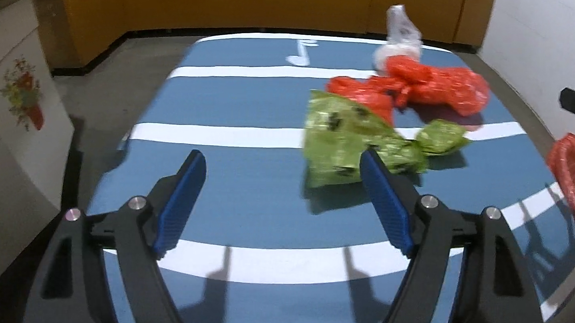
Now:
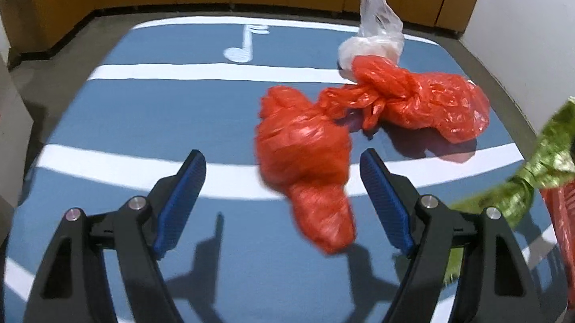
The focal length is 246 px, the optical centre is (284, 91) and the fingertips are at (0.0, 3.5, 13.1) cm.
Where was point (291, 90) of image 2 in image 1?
[349, 78]
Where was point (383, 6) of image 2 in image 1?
[405, 21]
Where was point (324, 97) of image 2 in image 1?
[369, 82]
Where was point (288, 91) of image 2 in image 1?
[347, 78]
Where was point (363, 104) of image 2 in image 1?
[395, 87]
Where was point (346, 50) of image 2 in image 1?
[379, 54]
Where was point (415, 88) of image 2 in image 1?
[431, 75]
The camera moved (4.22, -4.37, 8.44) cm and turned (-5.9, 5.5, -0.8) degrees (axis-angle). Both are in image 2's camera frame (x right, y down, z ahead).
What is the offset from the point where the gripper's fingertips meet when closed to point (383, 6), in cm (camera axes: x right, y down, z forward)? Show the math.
Same point in image 1: (405, 21)
Lens distortion: too large to triangulate
Depth by eye ≈ 25.4 cm
Right of the camera ≈ 11.4 cm
Down from the camera ≈ -9.8 cm
From the fingertips = (right, down, depth) − fingertips = (11.4, -9.8, 25.4) − (0.0, 3.5, 13.1) = (11.4, -13.3, 12.3) cm
Is that point where the fingertips would close? no
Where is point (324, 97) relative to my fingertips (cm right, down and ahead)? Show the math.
Same point in image 1: (369, 82)
Lens distortion: small
Corrected for the turn = (369, 82) rotated by (5.9, -5.5, 0.8) degrees = (344, 58)
Shift in y = 58 − 97 = -39 px
Pixels from centre = 58 − 91 = -33 px
Depth = (focal length × move down − pixels from centre × move ahead) / shift = (246 × (-4.37) − (-33) × 8.44) / (-39) = (-1075.02 − (-278.52)) / (-39) = -796.5 / (-39) = 20.4 cm
Right of the camera = (x − centre x) × depth / focal length = (324 − 284) × 20.4 / 246 = 3.3 cm
Down from the camera = (y − centre y) × depth / focal length = (97 − 91) × 20.4 / 246 = 0.5 cm
From the fingertips = (right, down, depth) − fingertips = (3.3, 0.5, 20.4) − (0.0, 3.5, 13.1) = (3.3, -3.0, 7.3) cm
Is that point where the fingertips would close? no
